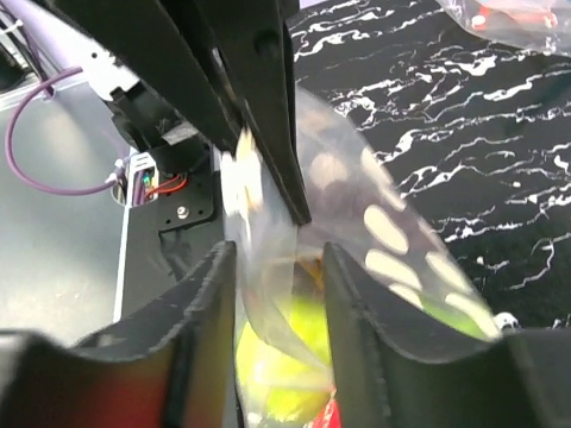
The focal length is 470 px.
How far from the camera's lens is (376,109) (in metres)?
0.55

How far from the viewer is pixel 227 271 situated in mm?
113

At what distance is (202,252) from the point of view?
50.1 cm

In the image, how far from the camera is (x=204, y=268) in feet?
0.39

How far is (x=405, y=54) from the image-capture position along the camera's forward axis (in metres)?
0.59

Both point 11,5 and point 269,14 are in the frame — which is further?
point 11,5

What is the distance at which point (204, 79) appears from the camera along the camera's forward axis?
13.4 centimetres

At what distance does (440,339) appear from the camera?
76mm

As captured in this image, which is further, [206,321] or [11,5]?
[11,5]

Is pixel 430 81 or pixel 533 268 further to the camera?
pixel 430 81

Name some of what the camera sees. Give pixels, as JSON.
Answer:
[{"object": "apple", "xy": [289, 362]}]

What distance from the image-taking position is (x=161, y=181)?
565 mm

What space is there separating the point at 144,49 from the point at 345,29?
583 mm

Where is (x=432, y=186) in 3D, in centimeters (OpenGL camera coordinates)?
(14.9, 2.9, -47.1)

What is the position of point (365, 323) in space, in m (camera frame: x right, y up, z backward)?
(0.014, -0.019, -0.083)

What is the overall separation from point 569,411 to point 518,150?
1.613 ft

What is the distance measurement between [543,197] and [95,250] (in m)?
0.48

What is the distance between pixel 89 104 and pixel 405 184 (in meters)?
0.51
